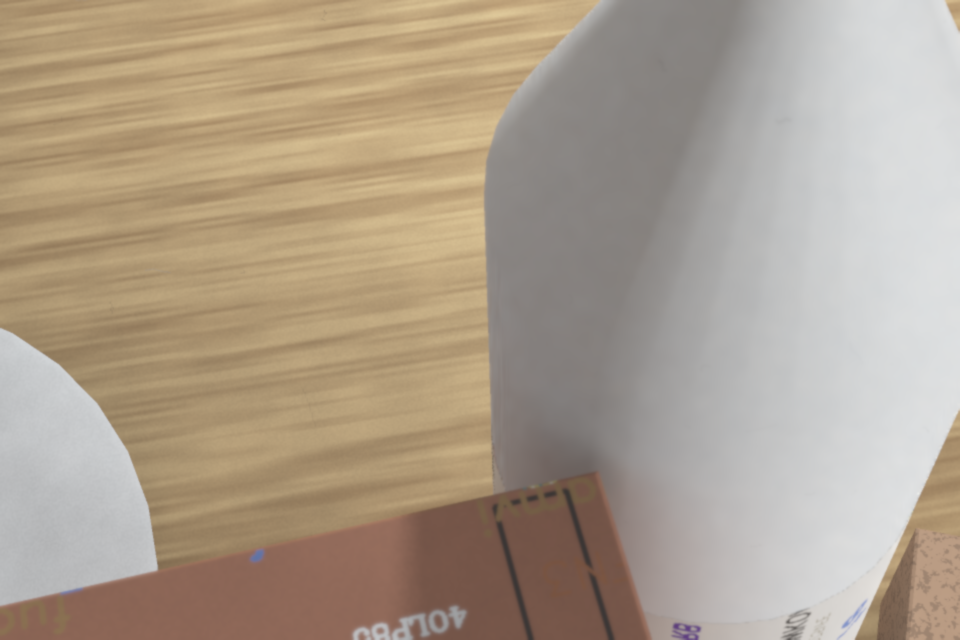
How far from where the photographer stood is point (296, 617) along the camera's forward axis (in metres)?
0.24

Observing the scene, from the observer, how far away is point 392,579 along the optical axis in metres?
0.25

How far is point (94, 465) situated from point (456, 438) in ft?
0.36

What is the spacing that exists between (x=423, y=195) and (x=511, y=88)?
0.06 m

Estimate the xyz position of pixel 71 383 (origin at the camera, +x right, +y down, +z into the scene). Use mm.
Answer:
(-127, 20, 493)

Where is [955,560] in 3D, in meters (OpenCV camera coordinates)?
(0.125, 0.063, 0.418)

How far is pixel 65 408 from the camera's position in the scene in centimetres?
49.0

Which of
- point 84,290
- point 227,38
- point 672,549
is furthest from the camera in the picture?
point 227,38

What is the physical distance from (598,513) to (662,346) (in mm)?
34

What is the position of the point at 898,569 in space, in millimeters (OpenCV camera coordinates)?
(116, 69, 442)

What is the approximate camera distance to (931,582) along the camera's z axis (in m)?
0.41

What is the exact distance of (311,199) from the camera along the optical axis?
55.4 cm

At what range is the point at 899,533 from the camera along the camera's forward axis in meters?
0.31

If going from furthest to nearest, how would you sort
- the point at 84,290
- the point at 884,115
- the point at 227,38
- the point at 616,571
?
the point at 227,38
the point at 84,290
the point at 616,571
the point at 884,115

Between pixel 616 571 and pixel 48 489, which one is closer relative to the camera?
pixel 616 571

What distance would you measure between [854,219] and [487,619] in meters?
0.08

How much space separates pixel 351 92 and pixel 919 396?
370 mm

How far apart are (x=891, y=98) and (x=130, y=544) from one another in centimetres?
31.0

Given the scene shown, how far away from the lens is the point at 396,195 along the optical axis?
0.56 metres

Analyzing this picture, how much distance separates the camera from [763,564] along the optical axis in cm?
27.9

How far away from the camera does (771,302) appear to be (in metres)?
0.23

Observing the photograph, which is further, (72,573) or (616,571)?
(72,573)
